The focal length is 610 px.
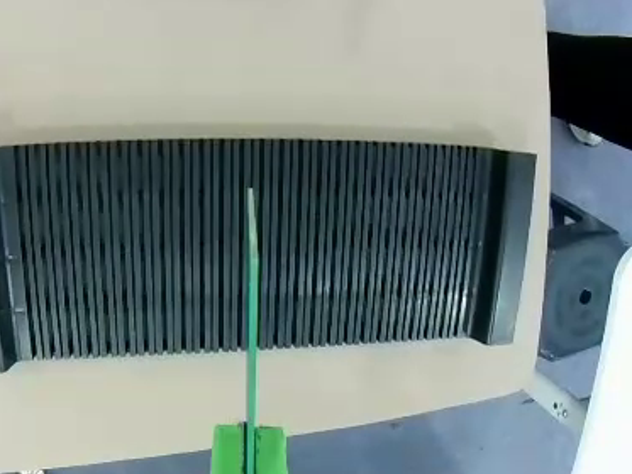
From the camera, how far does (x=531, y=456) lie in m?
1.901

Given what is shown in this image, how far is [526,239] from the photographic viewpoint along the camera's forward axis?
1.741ft

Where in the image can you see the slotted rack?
[248, 254]

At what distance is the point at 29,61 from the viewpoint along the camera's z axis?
1.397ft

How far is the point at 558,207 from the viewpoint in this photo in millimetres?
1448

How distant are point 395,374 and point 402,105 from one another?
0.254 metres

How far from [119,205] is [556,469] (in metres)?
2.015

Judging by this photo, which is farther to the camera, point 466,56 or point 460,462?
point 460,462

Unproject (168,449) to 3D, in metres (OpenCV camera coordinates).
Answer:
(-0.135, 0.198, 0.529)

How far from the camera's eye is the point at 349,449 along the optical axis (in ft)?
5.536

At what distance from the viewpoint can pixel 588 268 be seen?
1229mm

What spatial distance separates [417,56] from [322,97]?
0.310 feet

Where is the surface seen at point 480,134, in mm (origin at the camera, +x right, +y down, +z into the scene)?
(153, -96, 546)

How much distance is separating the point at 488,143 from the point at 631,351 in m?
0.349

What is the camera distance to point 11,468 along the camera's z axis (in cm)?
49.1

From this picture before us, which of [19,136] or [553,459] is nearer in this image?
[19,136]

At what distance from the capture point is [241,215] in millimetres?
480

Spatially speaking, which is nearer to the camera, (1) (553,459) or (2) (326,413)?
(2) (326,413)
